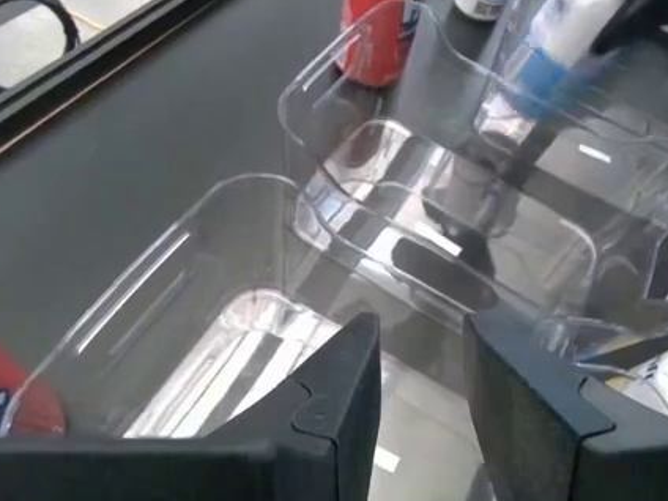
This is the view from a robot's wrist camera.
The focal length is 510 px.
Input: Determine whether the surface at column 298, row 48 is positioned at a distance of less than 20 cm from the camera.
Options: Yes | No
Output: No
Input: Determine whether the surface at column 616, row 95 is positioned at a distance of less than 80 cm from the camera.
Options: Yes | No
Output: Yes
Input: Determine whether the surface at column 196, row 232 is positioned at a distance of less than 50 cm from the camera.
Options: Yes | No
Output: Yes
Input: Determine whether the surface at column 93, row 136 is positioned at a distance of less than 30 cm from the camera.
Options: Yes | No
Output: No
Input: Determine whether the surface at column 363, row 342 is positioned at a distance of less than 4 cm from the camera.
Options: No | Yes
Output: No
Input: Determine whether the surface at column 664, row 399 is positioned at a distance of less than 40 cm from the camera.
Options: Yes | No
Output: Yes
